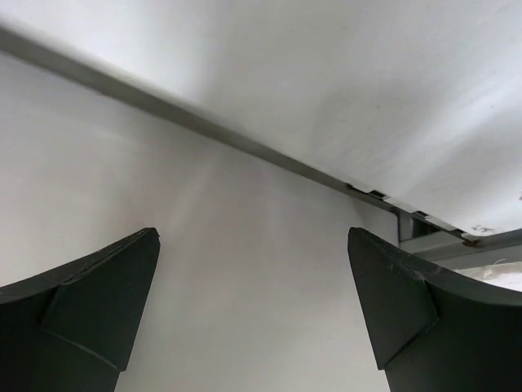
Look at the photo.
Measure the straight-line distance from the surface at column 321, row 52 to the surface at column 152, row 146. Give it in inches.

Roughly 5.3in

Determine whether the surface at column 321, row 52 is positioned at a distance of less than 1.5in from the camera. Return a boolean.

False

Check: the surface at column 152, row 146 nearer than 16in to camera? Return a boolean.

True

